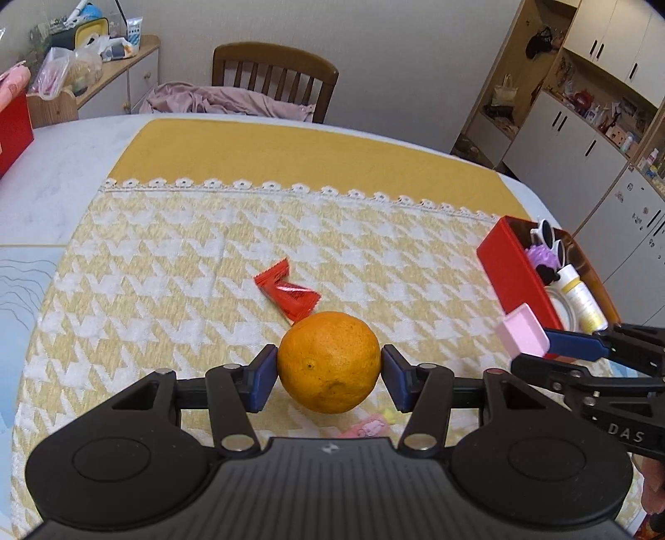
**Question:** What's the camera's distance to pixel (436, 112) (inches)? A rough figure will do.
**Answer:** It's 46 inches away.

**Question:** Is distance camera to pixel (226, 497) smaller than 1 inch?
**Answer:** No

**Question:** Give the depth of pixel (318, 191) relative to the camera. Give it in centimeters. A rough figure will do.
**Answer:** Around 37 centimeters.

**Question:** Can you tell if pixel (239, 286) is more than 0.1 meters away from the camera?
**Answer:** Yes

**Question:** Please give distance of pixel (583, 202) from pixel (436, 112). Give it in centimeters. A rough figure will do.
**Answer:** 138 centimeters

